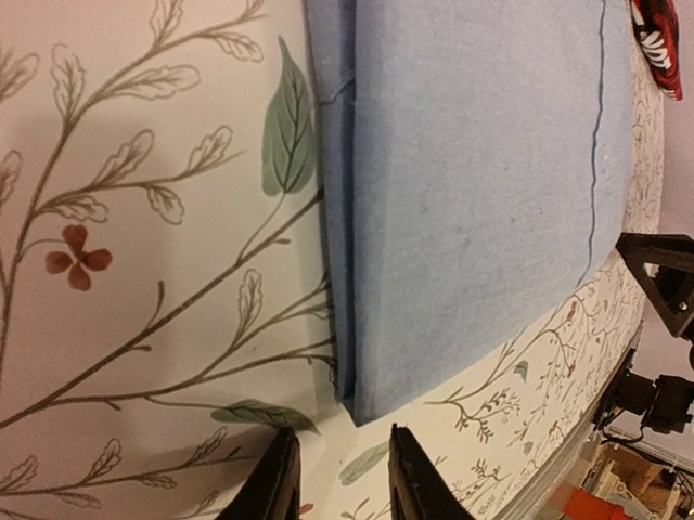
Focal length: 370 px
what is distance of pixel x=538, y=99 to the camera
124 mm
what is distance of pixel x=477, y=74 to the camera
99 mm
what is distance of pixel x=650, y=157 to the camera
359 mm
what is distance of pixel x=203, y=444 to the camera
79 mm
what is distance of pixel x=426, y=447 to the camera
139 mm
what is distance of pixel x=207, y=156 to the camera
68 mm
